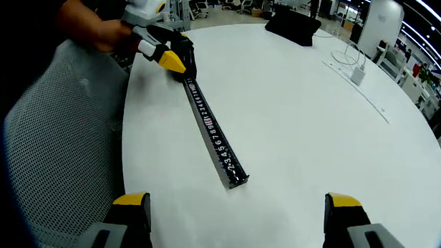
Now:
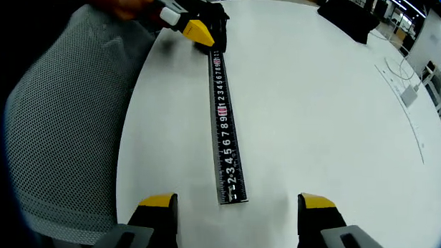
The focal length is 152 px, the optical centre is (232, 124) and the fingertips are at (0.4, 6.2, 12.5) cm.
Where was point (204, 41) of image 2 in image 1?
[177, 69]
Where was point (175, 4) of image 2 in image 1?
[149, 36]
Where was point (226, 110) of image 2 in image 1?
[211, 120]
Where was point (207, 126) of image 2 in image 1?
[200, 143]
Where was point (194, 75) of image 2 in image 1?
[175, 101]
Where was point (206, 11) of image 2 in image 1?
[176, 42]
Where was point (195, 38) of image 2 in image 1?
[170, 67]
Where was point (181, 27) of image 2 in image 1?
[157, 58]
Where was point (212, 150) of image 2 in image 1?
[211, 161]
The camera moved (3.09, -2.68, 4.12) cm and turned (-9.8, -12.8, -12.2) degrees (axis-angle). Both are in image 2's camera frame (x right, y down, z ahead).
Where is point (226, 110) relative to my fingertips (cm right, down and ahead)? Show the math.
Match in image 1: (211, 120)
Lens distortion: small
With the camera's turn undone = (211, 120) rotated by (9.8, 12.8, 12.2) degrees = (249, 93)
Parallax in x = 249 − 226 = 23 px
Pixels from centre = 249 − 232 = 17 px
Depth = (focal length × move right − pixels from centre × move ahead) ÷ parallax = (152 × 3.09 − 17 × 4.12) ÷ 23 = (469.68 − 70.04) ÷ 23 = 399.64 ÷ 23 = 17.4 cm
Right of the camera = (x − centre x) × depth ÷ focal length = (226 − 232) × 17.4 ÷ 152 = -0.7 cm
Down from the camera = (y − centre y) × depth ÷ focal length = (110 − 124) × 17.4 ÷ 152 = -1.6 cm
Offset = (right, down, depth) − fingertips = (-0.7, -1.6, 17.4) − (0.4, 6.2, 12.5) = (-1.1, -7.8, 4.9) cm
Would closing now pinch that exact spot? no
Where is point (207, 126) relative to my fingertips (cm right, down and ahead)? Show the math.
Match in image 1: (200, 143)
Lens distortion: small
With the camera's turn undone = (200, 143) rotated by (9.8, 12.8, 12.2) degrees = (234, 113)
Parallax in x = 234 − 207 = 27 px
Pixels from centre = 234 − 232 = 2 px
Depth = (focal length × move right − pixels from centre × move ahead) ÷ parallax = (152 × 3.09 − 2 × 4.12) ÷ 27 = (469.68 − 8.24) ÷ 27 = 461.44 ÷ 27 = 17.1 cm
Right of the camera = (x − centre x) × depth ÷ focal length = (207 − 232) × 17.1 ÷ 152 = -2.8 cm
Down from the camera = (y − centre y) × depth ÷ focal length = (126 − 124) × 17.1 ÷ 152 = 0.2 cm
Offset = (right, down, depth) − fingertips = (-2.8, 0.2, 17.1) − (0.4, 6.2, 12.5) = (-3.2, -6.0, 4.6) cm
Would closing now pinch that exact spot? no
